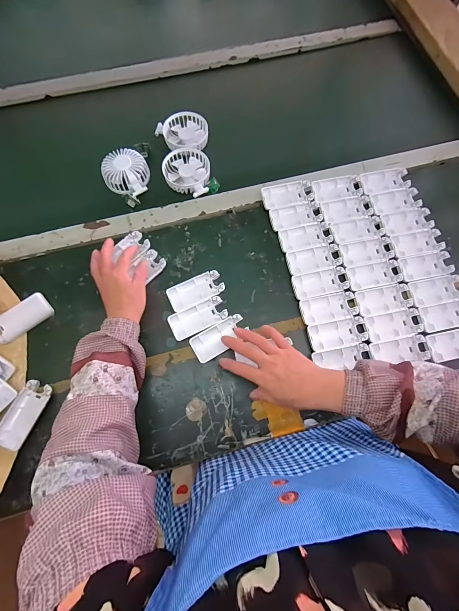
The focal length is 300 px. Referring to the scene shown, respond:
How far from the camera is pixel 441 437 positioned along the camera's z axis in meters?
0.34

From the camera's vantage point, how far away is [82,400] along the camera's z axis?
375 millimetres

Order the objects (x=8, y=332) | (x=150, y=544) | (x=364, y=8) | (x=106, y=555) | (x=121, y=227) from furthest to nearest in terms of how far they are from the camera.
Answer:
(x=364, y=8) → (x=121, y=227) → (x=8, y=332) → (x=150, y=544) → (x=106, y=555)

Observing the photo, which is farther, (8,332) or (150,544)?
(8,332)

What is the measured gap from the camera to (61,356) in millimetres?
481

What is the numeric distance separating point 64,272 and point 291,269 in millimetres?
398

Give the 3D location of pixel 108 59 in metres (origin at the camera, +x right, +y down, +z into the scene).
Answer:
(-0.370, -0.756, 0.919)

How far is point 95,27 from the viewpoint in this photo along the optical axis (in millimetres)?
859

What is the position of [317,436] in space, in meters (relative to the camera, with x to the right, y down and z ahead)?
(0.127, 0.188, 0.430)

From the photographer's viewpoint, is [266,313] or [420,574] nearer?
[420,574]

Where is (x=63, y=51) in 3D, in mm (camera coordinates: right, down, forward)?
(-508, -781, 918)

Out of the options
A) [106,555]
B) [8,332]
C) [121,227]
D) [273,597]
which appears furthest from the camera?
[121,227]

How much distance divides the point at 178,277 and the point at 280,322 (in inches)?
7.66

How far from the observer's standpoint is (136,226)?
0.55m

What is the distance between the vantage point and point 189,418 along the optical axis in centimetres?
46.4

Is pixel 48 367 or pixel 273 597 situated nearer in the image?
pixel 273 597

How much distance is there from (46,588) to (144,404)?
9.73 inches

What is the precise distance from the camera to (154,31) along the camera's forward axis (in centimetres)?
87.5

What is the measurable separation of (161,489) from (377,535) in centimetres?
39.2

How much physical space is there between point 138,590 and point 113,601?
0.063 ft

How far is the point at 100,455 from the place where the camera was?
1.093 ft

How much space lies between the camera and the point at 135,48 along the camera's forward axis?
892 mm

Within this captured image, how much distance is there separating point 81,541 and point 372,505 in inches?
9.54
